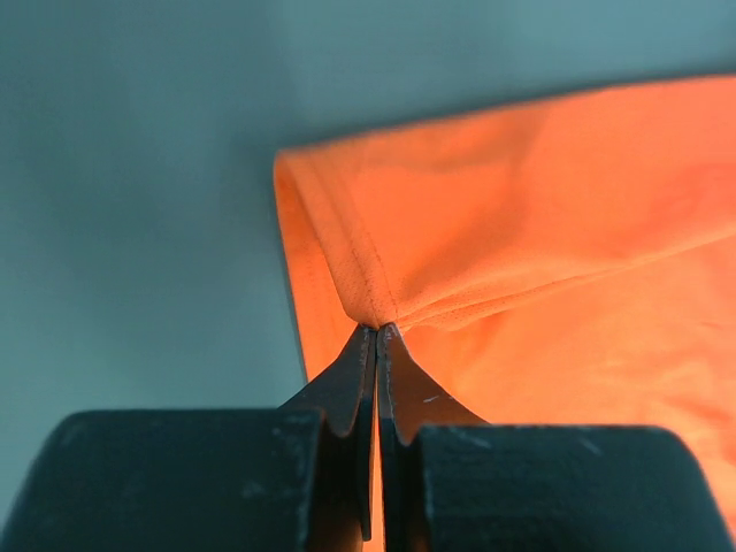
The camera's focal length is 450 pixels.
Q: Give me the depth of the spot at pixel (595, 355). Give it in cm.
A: Depth: 26.9 centimetres.
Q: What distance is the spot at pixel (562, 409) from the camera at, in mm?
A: I'd say 274 millimetres.
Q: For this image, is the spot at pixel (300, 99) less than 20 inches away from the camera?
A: Yes
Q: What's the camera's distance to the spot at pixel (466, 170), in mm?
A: The spot at pixel (466, 170) sits about 192 millimetres away.
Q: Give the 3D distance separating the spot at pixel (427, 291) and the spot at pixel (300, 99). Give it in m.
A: It comes to 0.098 metres.
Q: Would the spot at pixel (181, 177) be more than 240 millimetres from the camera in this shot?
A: No
